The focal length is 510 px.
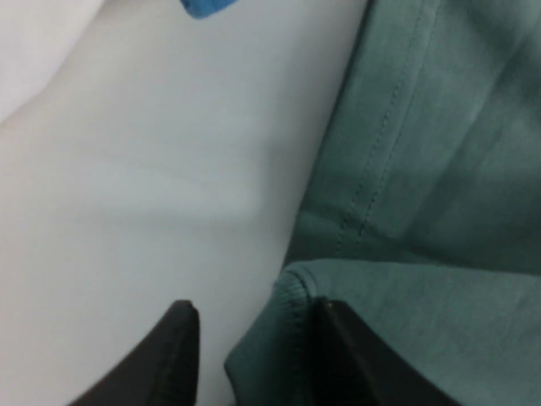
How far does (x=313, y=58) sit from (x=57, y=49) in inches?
3.06

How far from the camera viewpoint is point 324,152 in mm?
162

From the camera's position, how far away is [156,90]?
16.3cm

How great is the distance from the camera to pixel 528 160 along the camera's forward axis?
16.2 centimetres

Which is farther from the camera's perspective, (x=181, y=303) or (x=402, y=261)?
(x=402, y=261)

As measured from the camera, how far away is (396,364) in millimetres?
87

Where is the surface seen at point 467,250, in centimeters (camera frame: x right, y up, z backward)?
(6.0, -1.4, -16.0)

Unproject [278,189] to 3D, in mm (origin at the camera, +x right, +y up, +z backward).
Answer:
(3, 4, -164)

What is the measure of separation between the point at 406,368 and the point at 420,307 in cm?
6.1

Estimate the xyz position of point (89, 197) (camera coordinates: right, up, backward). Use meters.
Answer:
(-0.058, 0.002, -0.161)

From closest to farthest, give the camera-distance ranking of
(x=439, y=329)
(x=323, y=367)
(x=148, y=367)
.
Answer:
(x=148, y=367), (x=323, y=367), (x=439, y=329)

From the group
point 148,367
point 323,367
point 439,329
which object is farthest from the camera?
point 439,329

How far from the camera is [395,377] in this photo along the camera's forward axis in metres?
0.083

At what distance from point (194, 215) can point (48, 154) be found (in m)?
0.050

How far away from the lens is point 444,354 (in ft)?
0.475

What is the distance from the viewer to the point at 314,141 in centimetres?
16.6

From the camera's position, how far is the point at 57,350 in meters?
0.159

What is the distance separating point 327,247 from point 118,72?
0.285 feet

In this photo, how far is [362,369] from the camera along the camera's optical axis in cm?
8.5

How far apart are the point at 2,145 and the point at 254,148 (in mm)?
80

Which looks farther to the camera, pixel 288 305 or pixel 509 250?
pixel 509 250

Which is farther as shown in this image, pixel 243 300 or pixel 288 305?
pixel 243 300

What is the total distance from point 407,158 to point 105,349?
11.2cm
